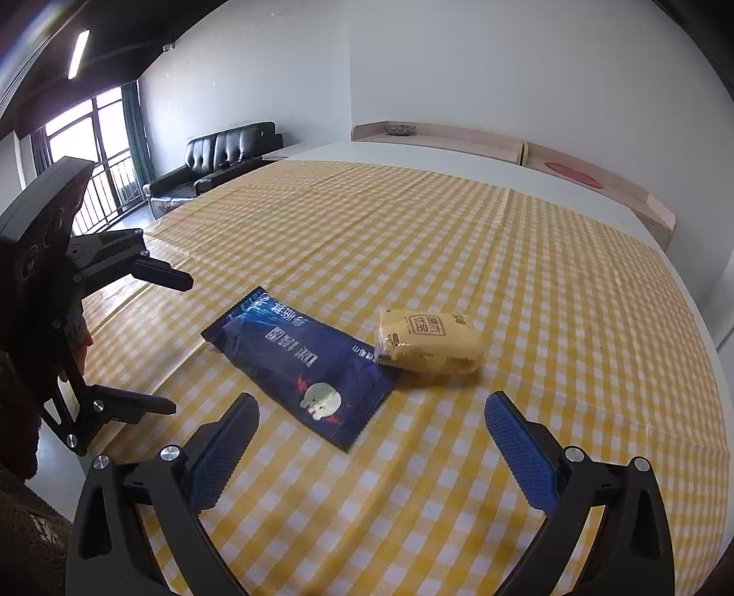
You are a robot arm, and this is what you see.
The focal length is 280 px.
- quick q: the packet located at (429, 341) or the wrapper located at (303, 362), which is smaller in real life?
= packet
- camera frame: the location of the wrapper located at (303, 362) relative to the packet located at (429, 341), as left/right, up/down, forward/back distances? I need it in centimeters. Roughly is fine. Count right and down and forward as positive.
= [-9, 2, 2]
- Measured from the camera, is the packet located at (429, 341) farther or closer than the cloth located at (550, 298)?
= closer
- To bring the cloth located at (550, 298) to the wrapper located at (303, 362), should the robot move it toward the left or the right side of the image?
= left
